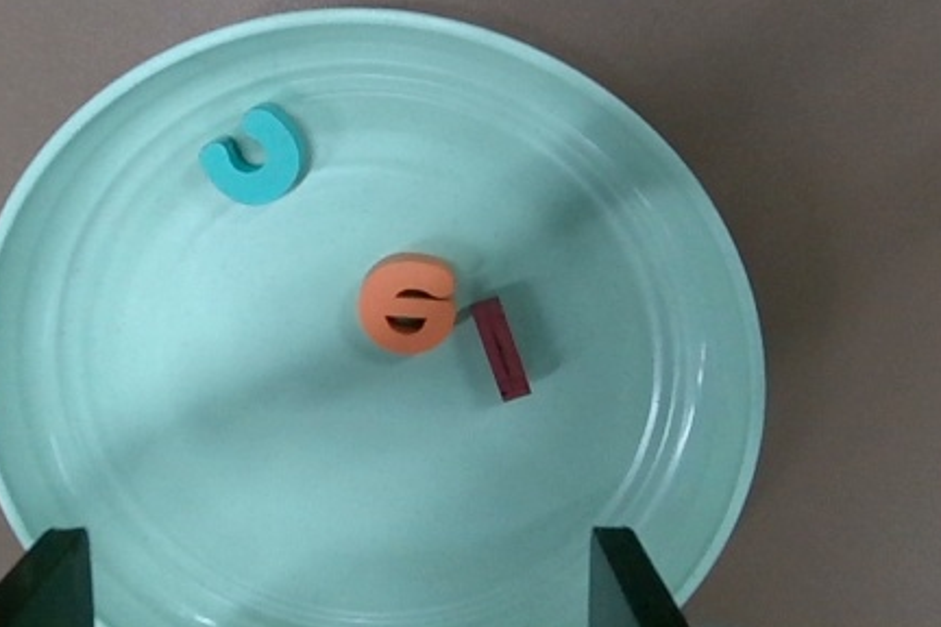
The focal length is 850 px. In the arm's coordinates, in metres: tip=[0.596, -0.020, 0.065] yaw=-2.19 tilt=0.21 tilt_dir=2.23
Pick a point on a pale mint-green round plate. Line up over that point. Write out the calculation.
Pale mint-green round plate: at (338, 534)
Spot straight below the gripper: (373, 388)
Gap right in the image ≈ -0.010 m
Gap up in the image ≈ -0.044 m
Image right, in the arm's axes = (cos(yaw), sin(yaw)) = (cos(-2.19), sin(-2.19)) = (-0.580, -0.814)
Image up, in the arm's axes = (-sin(yaw), cos(yaw)) = (0.814, -0.580)
Move = gap right × image right + gap up × image up = -0.010 × (-0.580, -0.814) + (-0.044) × (0.814, -0.580) = (-0.030, 0.034) m
New position = tip + move = (0.596, -0.020) + (-0.030, 0.034) = (0.566, 0.014) m
Length of the move = √((-0.030)² + 0.034²) = 0.045 m
Lined up already (within 0.02 m)? 0.045 ≥ 0.02, so no
